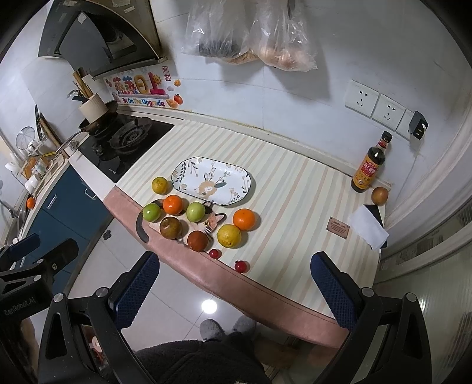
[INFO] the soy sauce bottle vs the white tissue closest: the soy sauce bottle
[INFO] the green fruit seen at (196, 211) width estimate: 6cm
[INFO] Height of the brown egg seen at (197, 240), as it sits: 5cm
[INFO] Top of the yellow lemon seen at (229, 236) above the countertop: 5cm
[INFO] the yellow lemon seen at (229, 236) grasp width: 6cm
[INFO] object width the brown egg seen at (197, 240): 5cm
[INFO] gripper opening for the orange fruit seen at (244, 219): 6cm
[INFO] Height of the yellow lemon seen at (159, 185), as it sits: 5cm
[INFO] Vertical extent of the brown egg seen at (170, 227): 6cm
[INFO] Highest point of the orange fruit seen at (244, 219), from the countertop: 5cm
